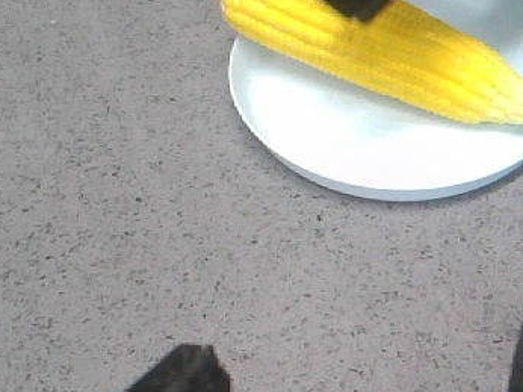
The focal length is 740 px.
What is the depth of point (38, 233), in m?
0.352
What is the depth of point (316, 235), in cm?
34.6
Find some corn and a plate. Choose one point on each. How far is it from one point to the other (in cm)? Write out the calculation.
Corn: pixel (411, 50), depth ≈ 36.2 cm
Plate: pixel (337, 141), depth ≈ 37.8 cm
Difference in the image plane ≈ 5.6 cm
Depth difference = 37.8 - 36.2 = 1.6 cm
Total distance = sqrt(difference in the image plane^2 + depth difference^2) = sqrt(5.6^2 + 1.6^2) = 5.8 cm
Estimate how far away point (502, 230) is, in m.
0.346
